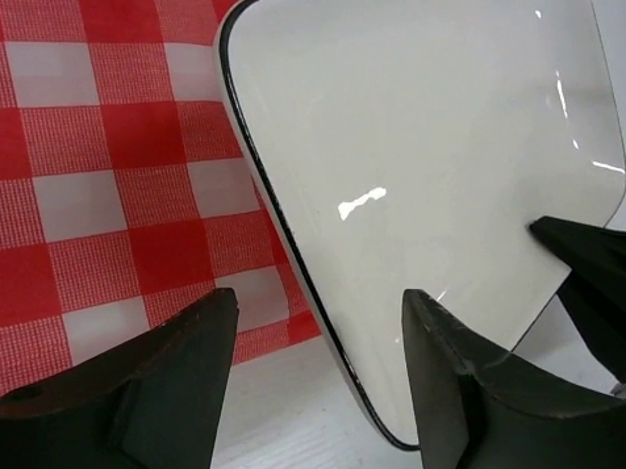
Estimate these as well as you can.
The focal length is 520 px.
**Question:** The white plate at column 420, row 101 is the target. Which way does the red-and-white checked cloth at column 90, row 200 have to move in the image to reach it, right or left?
Options: left | right
**Answer:** right

**Question:** For the red-and-white checked cloth at column 90, row 200 to reach the white plate at column 420, row 101, which vertical direction in the image does it need to move?
Options: down | up
**Answer:** up

